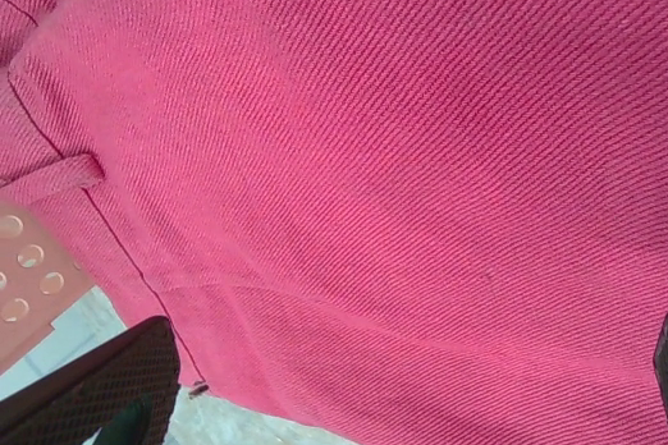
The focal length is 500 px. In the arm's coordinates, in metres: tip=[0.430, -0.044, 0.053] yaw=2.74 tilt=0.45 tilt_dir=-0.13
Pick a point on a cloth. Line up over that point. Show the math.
Cloth: pixel (430, 123)
Spot straight below the gripper: (492, 202)
Error right in the image ≈ -0.017 m
Error up in the image ≈ 0.020 m
Image right, in the arm's axes = (cos(yaw), sin(yaw)) = (cos(2.74), sin(2.74)) = (-0.920, 0.391)
Image up, in the arm's axes = (-sin(yaw), cos(yaw)) = (-0.391, -0.920)
Move = error right * image right + error up * image up = -0.017 * (-0.920, 0.391) + 0.020 * (-0.391, -0.920) = (0.008, -0.025) m
New position = tip + move = (0.430, -0.044) + (0.008, -0.025) = (0.438, -0.069) m
Distance to move = sqrt(0.008^2 + (-0.025)^2) = 0.026 m
Already lined up (within 0.02 m)? 0.026 >= 0.02, so no
